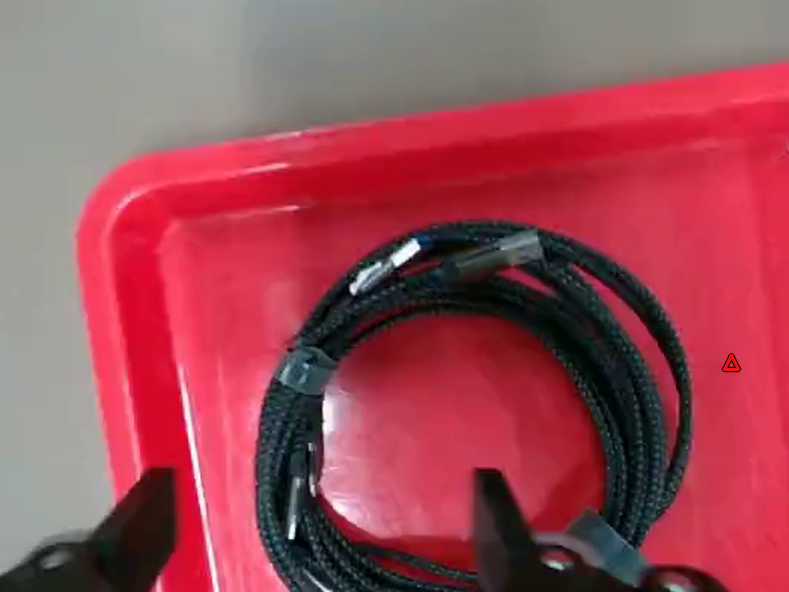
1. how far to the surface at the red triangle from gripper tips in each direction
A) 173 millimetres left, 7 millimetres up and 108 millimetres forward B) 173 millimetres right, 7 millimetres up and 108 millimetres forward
B)
